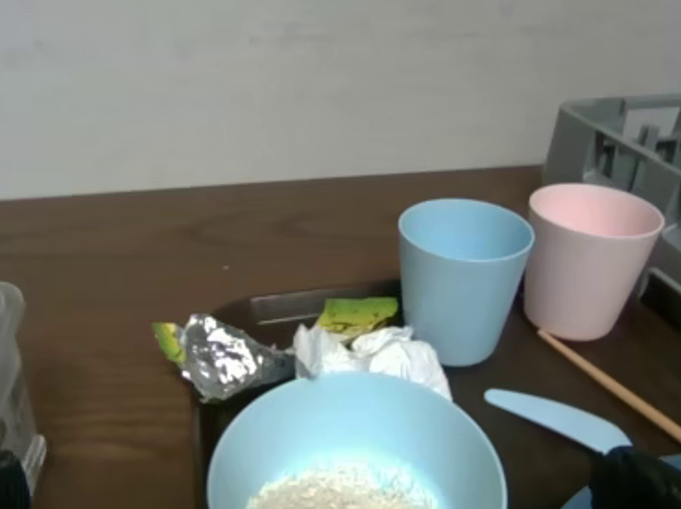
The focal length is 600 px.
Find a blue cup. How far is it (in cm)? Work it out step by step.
Position in the image: (465, 240)
Opposite edges: (465, 200), (465, 364)
Size in pixels = 364 - 200 = 164 px
Physical size: about 10.0 cm
Distance from the camera = focal length * physical size / size in pixels = 600 * 10.0 / 164 = 36.6 cm
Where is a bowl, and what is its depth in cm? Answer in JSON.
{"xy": [342, 417], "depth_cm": 28.5}
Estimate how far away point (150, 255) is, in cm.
49.0
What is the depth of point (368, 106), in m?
0.593
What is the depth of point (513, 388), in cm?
34.3
